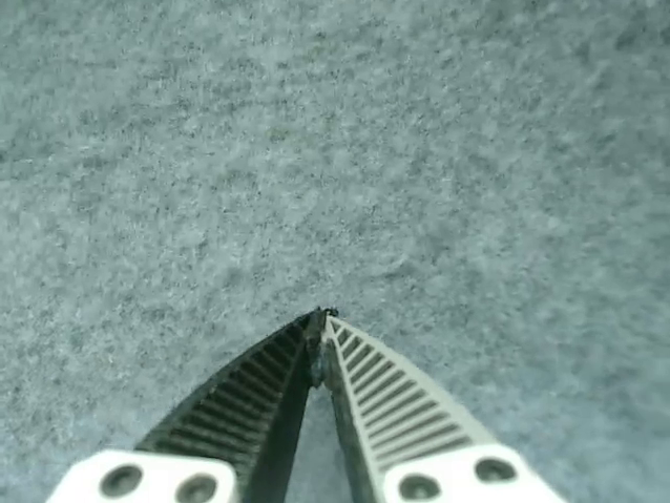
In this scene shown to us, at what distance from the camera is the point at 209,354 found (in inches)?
5.60

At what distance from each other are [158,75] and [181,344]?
3.63 inches

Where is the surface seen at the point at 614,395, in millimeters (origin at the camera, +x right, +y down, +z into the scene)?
(68, 35, 116)

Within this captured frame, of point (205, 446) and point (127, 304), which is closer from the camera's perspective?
point (205, 446)

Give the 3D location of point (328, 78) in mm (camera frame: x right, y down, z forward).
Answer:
(-2, -54, 149)

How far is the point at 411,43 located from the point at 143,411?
0.138 meters

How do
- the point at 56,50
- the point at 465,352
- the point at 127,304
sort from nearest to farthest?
the point at 465,352, the point at 127,304, the point at 56,50

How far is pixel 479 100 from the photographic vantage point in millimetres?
136

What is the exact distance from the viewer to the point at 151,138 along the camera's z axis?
0.160 m

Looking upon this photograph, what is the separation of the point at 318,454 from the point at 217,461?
57 millimetres

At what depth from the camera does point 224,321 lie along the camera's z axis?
5.63 inches

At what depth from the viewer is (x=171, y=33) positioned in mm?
165

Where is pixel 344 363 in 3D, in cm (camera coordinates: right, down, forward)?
(0.2, 2.6, 10.8)

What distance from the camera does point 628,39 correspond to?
0.129 metres

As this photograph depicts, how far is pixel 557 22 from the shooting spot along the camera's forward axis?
0.134m

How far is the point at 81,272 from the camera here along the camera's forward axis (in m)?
0.158

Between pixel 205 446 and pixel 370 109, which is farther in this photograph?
pixel 370 109

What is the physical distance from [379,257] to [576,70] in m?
0.074

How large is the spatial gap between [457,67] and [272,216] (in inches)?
2.76

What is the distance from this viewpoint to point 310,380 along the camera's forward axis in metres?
0.120

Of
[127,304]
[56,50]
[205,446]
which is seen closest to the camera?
[205,446]

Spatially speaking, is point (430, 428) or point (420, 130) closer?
point (430, 428)

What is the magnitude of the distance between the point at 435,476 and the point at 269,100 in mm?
121
